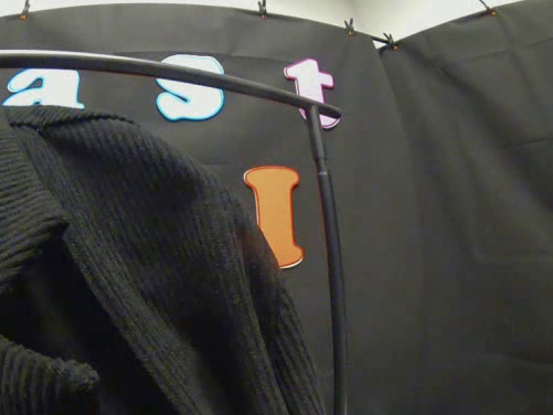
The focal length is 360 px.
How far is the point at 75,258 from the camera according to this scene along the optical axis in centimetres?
10.8

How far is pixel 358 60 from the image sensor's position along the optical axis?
4.469 feet

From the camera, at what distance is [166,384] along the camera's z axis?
10.5 centimetres

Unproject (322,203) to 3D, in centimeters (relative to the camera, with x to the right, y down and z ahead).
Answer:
(6.0, -0.7, 45.4)

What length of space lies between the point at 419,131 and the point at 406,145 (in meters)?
0.094

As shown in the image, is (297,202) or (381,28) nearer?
(297,202)

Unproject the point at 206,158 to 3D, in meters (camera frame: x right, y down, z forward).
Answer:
(-0.187, -0.158, 0.958)

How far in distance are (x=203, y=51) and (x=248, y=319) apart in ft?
3.677

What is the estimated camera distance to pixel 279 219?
3.377 ft

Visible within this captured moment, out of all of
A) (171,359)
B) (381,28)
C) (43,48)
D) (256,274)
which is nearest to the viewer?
(171,359)

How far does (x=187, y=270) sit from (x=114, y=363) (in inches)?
2.10

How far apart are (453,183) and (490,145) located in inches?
9.54

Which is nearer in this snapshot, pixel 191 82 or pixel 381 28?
pixel 191 82

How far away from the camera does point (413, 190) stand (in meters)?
1.328

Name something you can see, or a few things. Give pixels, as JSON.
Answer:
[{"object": "sweater", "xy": [124, 277]}]

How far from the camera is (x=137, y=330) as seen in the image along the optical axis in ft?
0.357

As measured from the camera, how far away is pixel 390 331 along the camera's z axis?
1.165m

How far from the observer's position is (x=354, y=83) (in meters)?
1.306
